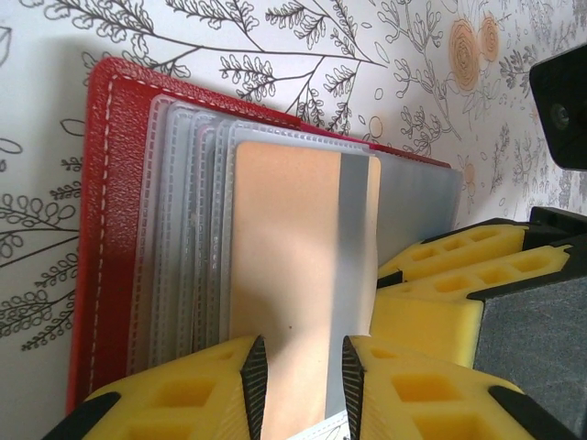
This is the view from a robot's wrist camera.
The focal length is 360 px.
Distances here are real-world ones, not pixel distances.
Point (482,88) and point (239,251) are 20.1 centimeters apart.
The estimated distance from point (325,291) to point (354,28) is 9.8 centimeters.
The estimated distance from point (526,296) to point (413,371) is 4.8 centimeters.
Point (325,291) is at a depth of 11.1 centimeters.
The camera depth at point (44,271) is 7.3 centimeters.
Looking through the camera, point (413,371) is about 6.9 centimeters away.
